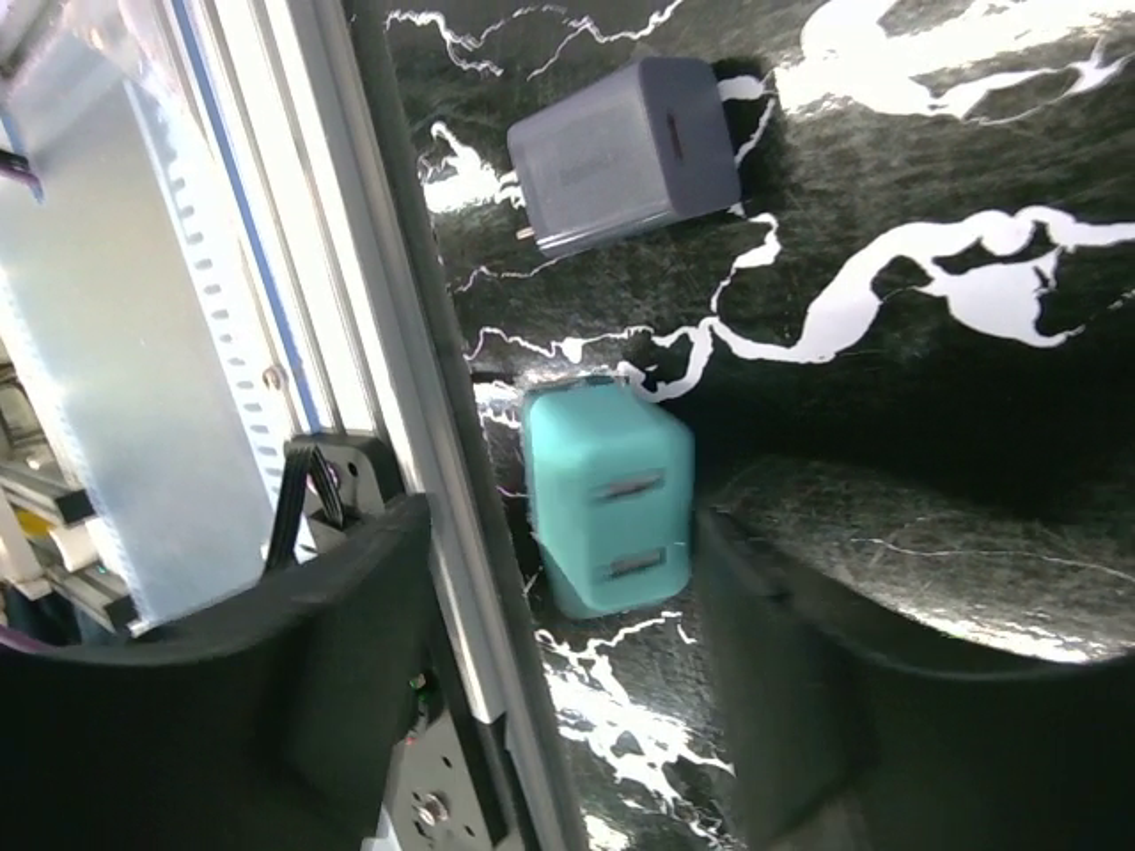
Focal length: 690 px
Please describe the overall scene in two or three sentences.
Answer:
Two plug adapters, one teal and one dark grey, are on a black surface with white marble-like veining. The teal one is between the dark, blurred fingers of a gripper. Metal rails run along the left side, with a translucent panel and assorted equipment beyond them.
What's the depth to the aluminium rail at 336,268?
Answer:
about 9.4 inches
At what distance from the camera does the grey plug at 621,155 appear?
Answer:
about 4.8 inches
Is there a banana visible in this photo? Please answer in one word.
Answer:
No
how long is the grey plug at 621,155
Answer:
about 1.7 inches
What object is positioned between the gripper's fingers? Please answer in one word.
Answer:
Plug
